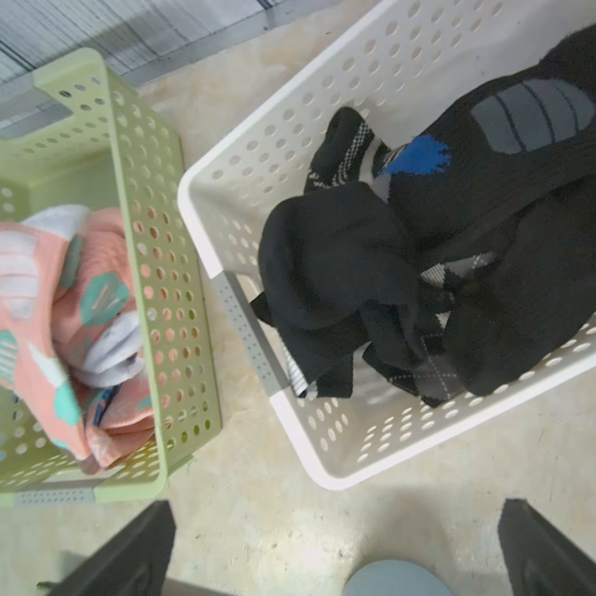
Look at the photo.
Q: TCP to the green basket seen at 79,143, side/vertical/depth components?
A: 24cm to the left, then 8cm up, then 28cm forward
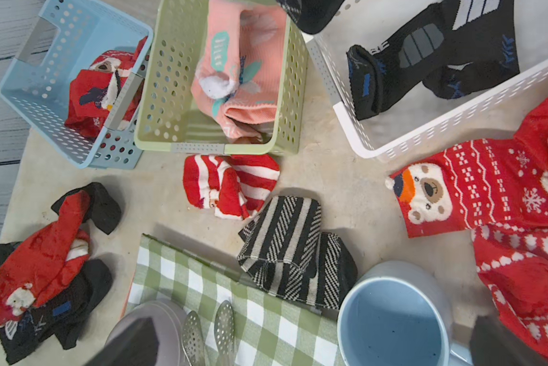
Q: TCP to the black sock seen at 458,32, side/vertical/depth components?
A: 15cm to the right, then 3cm up, then 30cm forward
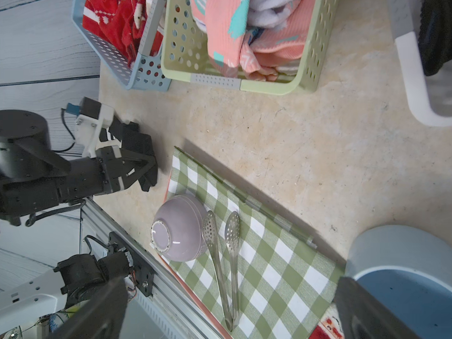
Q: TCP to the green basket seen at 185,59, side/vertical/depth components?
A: 8cm to the left, then 7cm up, then 29cm forward
